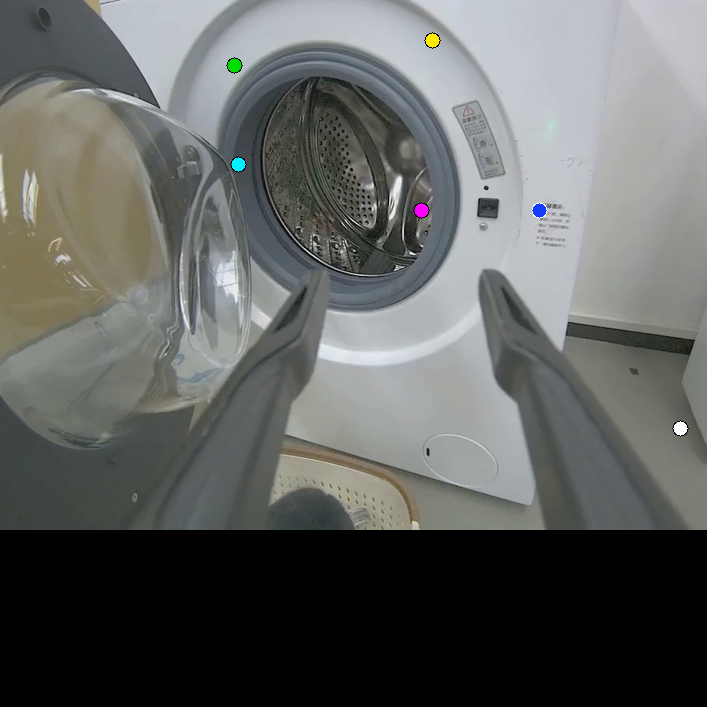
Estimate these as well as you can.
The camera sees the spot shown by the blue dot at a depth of 36 cm.
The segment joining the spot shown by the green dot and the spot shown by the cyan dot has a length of 12 cm.
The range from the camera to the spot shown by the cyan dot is 54 cm.
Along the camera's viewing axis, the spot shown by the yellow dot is 36 cm out.
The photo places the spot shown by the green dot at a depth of 47 cm.
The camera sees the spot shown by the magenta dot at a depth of 82 cm.
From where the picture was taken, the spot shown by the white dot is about 65 cm away.
